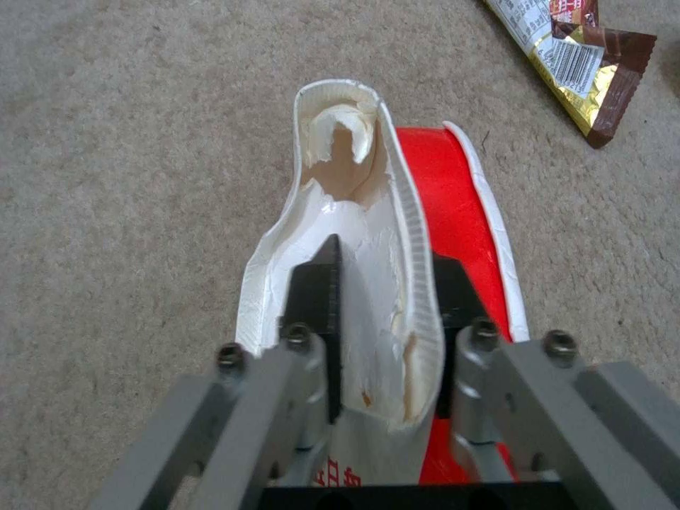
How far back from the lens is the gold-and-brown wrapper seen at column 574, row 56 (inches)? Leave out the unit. 8.3
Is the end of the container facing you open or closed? Open
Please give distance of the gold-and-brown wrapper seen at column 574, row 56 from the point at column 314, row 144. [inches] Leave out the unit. 7.1
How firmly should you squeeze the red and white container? Gently, so it isn't crushed
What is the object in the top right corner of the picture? A snack wrapper
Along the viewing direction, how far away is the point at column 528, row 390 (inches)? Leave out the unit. 2.6
